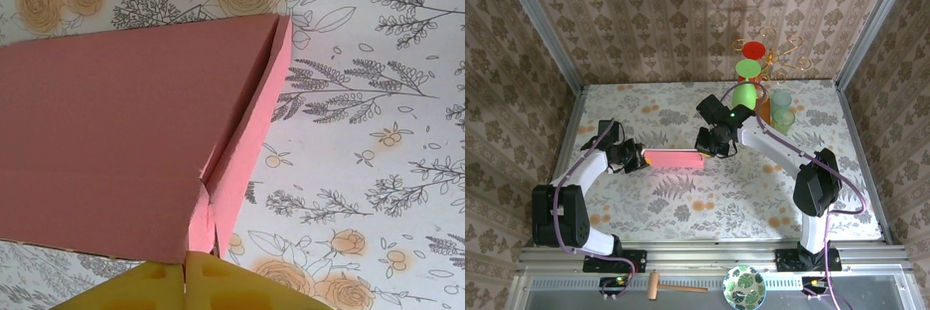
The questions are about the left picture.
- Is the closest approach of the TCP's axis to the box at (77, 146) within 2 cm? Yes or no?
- No.
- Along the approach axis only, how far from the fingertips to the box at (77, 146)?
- About 5 cm.
